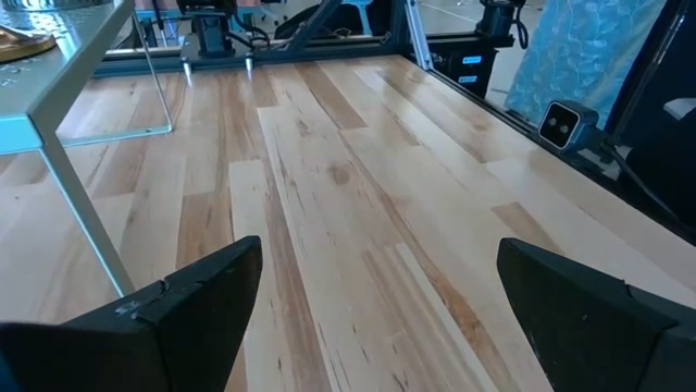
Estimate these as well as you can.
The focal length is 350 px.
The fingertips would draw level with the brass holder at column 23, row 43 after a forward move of 86 millimeters.
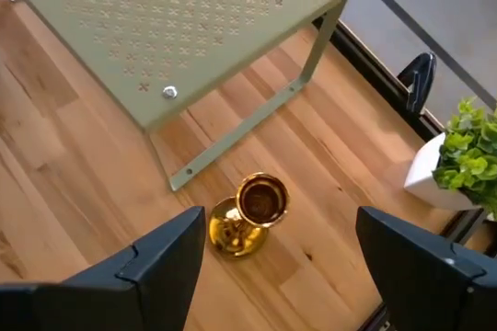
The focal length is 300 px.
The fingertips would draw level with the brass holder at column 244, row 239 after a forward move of 172 millimeters.
